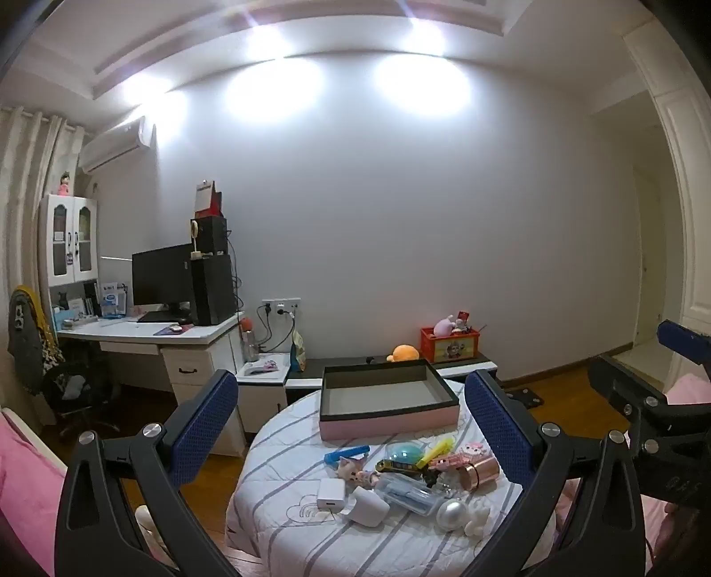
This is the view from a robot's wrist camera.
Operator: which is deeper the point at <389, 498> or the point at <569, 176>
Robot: The point at <569, 176>
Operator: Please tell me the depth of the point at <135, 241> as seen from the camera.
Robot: 5.2 feet
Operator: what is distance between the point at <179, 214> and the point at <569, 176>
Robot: 9.9 feet
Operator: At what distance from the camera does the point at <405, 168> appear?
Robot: 5.1 feet
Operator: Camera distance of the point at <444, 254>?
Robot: 5.4 feet
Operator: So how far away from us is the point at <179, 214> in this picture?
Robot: 5.1 feet
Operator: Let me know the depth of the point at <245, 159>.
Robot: 5.0 feet
